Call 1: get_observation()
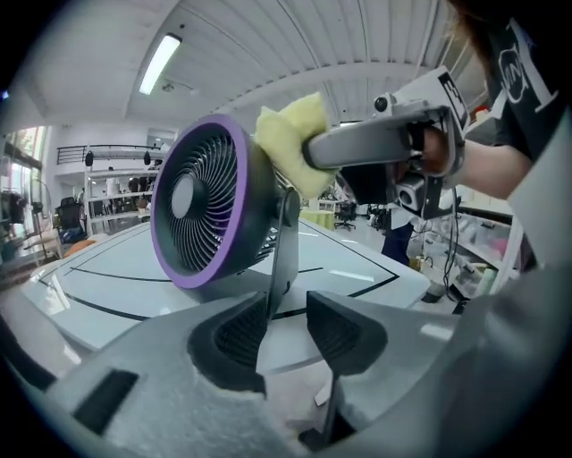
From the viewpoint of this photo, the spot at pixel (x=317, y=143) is 9.9 centimeters away.
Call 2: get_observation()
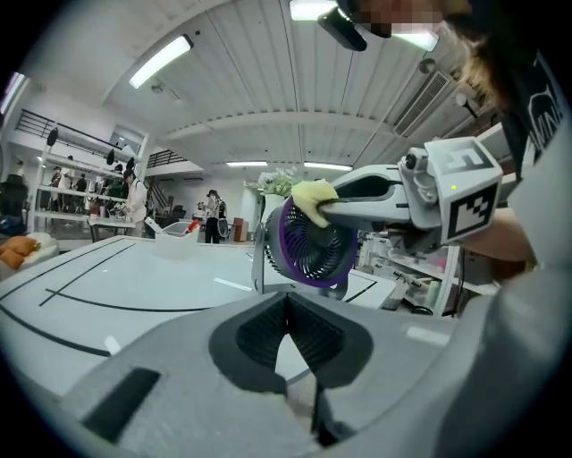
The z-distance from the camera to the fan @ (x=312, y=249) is 20.0 centimeters.
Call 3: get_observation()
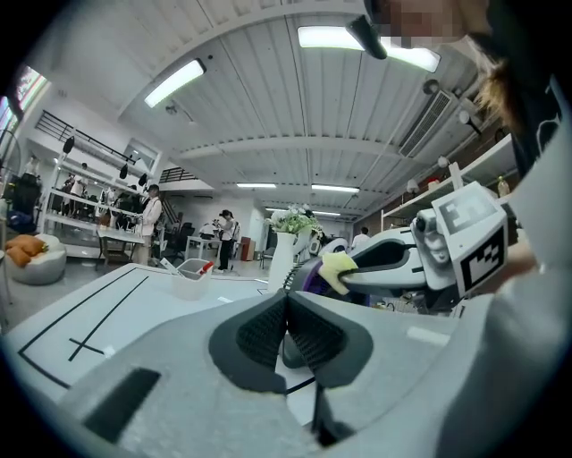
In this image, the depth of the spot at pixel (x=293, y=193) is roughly 490.2 centimeters.
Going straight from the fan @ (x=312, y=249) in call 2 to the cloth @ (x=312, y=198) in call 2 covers 7.7 centimeters.
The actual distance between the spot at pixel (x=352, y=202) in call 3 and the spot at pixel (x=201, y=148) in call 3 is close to 496.5 centimeters.
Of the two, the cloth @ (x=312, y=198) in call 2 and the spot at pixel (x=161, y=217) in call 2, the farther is the spot at pixel (x=161, y=217) in call 2.
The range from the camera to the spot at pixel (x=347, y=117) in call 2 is 185.9 centimeters.
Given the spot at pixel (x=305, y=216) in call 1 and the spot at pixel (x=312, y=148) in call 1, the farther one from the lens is the spot at pixel (x=305, y=216) in call 1.
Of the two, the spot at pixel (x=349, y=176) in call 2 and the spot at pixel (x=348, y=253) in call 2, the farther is the spot at pixel (x=348, y=253) in call 2.
